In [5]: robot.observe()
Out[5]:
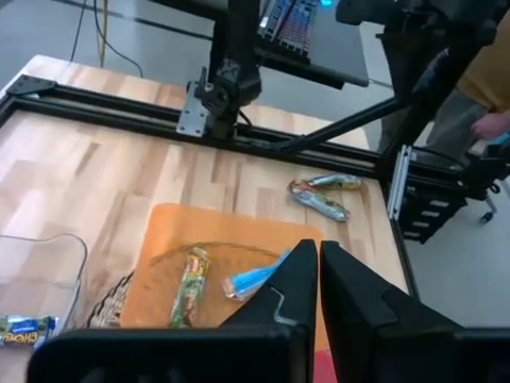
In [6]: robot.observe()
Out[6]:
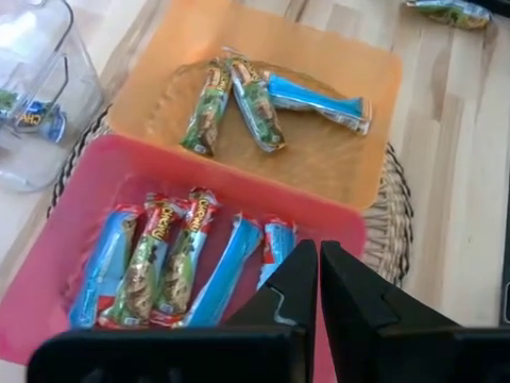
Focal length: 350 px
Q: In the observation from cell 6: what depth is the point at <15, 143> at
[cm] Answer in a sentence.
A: I'd say 38.5 cm.
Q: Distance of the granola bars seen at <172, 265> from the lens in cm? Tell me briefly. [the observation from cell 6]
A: 32.1 cm or so.
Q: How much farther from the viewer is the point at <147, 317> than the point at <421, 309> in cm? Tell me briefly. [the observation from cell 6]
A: Around 24.3 cm deeper.
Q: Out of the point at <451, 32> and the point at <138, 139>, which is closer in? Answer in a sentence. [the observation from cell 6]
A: The point at <138, 139> is closest.
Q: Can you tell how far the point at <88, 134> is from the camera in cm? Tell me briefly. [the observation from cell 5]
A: Close to 65.3 cm.
